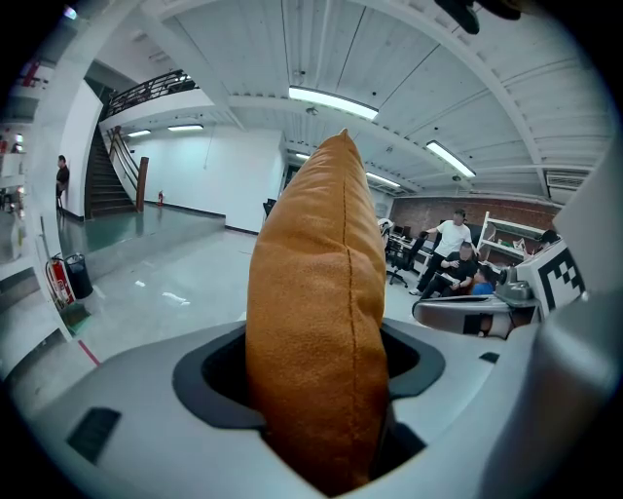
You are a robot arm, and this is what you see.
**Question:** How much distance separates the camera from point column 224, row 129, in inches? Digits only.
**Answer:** 115.9

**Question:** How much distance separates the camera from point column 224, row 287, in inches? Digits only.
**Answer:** 54.8

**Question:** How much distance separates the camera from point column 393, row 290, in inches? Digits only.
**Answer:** 93.3

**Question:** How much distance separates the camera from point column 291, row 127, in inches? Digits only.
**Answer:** 116.0

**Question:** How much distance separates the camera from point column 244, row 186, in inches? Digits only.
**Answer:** 134.6

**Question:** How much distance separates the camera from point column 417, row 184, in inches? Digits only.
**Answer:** 164.2

